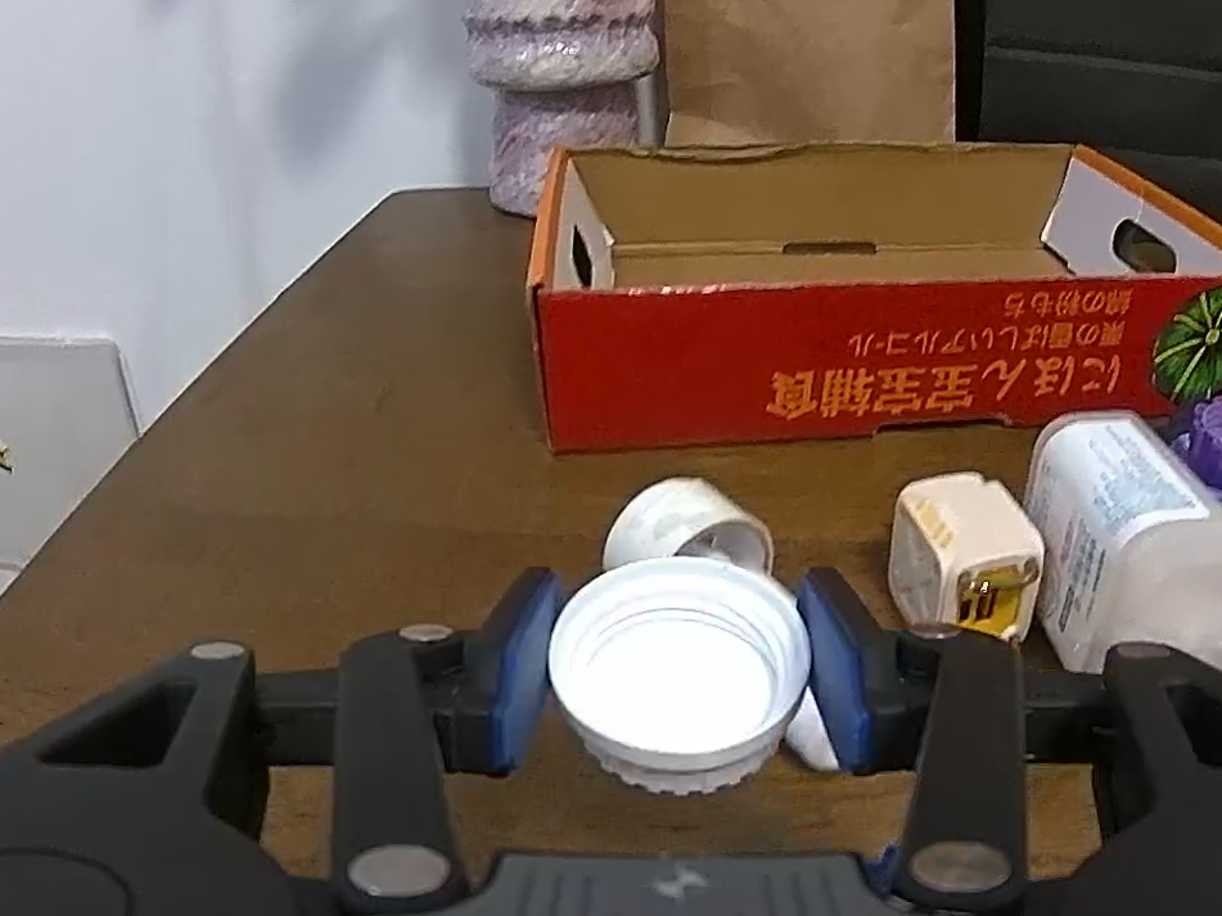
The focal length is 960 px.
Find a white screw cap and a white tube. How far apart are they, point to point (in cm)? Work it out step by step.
White screw cap: pixel (680, 675), depth ≈ 13.3 cm
White tube: pixel (690, 520), depth ≈ 26.5 cm
Difference across the image ≈ 0.2 cm
Depth difference = 26.5 − 13.3 = 13.2 cm
Distance = √(difference across the image² + depth difference²) = √(0.2² + 13.2²) = 13.2 cm
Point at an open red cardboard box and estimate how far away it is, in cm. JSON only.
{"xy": [896, 373], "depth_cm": 37.2}
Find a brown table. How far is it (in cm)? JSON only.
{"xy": [382, 398], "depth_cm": 42.4}
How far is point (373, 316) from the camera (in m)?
0.506
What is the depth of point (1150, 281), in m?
0.362
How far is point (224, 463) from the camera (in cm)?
37.2
